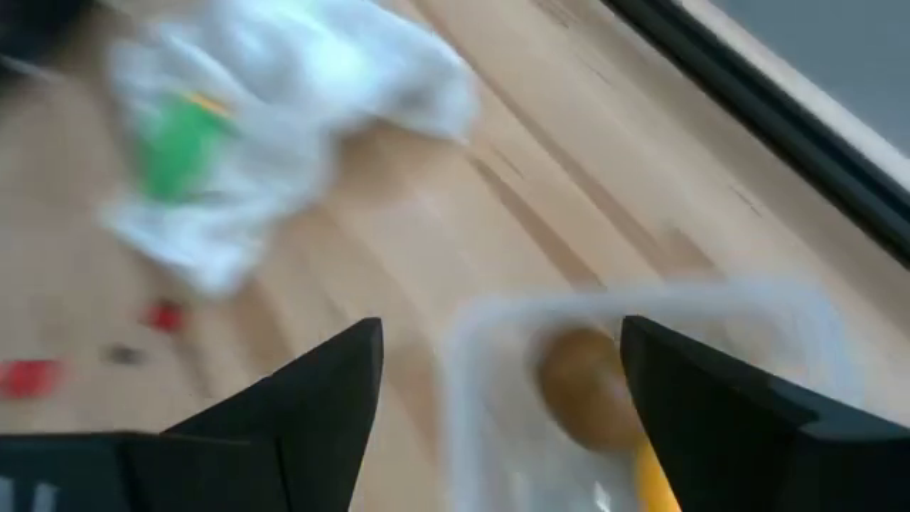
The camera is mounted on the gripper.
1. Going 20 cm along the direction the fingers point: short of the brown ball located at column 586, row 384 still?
nope
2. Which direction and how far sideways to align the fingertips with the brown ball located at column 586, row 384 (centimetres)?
right by 5.0 cm
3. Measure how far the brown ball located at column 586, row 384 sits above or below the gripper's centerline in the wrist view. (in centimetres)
down by 8.2 cm
